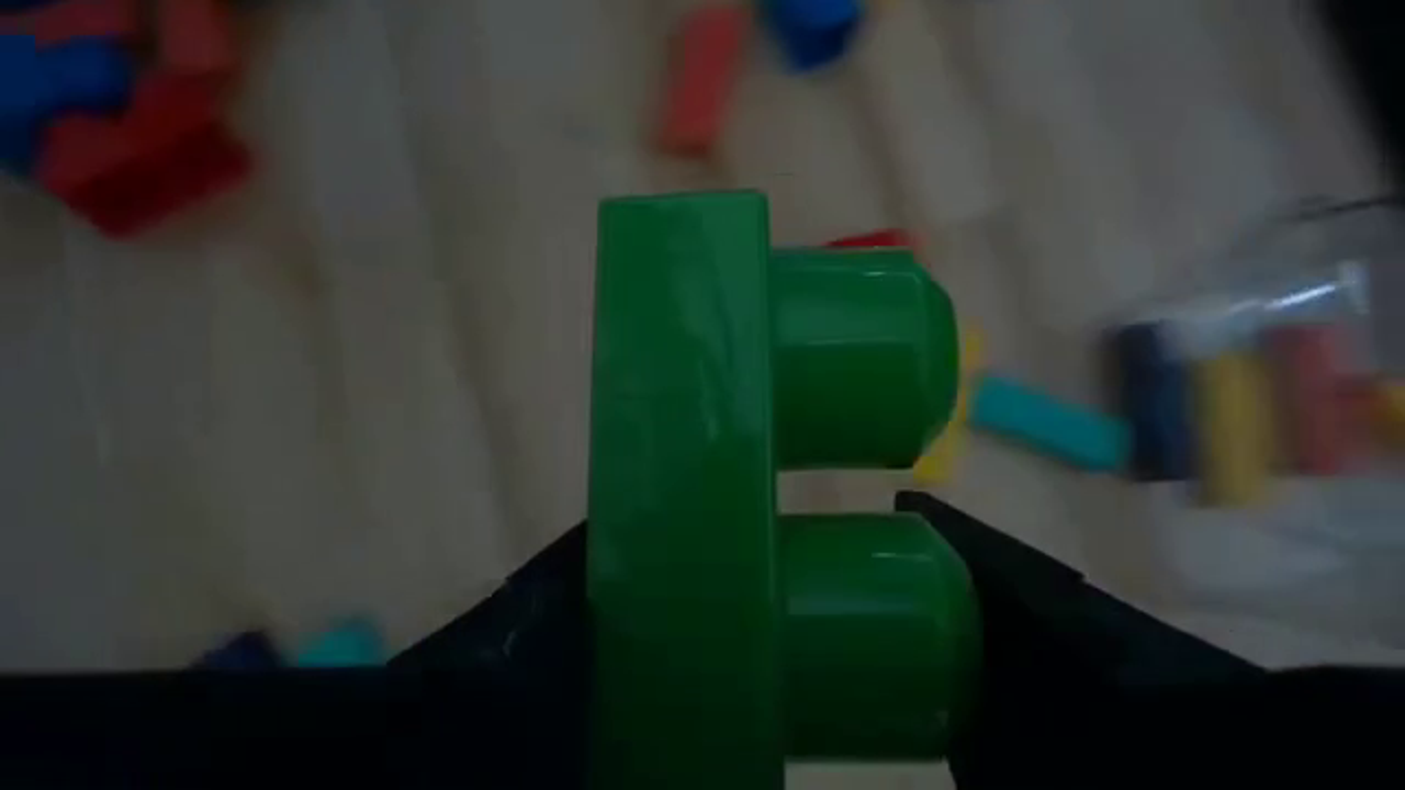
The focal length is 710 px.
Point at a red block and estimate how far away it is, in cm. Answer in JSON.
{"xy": [139, 165], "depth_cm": 27.1}
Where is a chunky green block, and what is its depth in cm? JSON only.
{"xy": [787, 635], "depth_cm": 7.6}
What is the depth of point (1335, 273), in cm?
38.1
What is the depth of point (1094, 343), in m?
0.35
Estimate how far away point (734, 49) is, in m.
0.35
